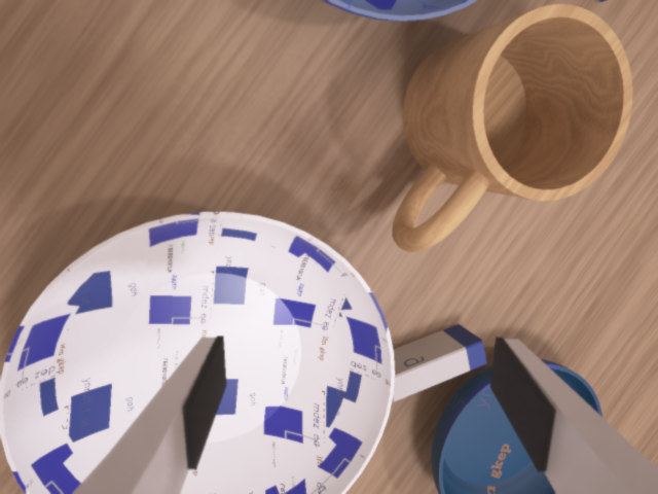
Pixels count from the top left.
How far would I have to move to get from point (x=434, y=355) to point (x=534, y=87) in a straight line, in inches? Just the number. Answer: 6
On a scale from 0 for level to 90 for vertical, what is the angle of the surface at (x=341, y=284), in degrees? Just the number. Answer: 56
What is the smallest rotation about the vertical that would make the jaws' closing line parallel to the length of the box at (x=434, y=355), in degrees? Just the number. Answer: 15
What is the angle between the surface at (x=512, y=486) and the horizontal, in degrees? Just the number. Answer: 40
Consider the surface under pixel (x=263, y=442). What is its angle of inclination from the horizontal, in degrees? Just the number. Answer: 36
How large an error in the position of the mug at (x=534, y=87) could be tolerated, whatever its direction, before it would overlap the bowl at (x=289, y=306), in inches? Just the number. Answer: 1
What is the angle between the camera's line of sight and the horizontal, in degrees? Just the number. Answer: 70
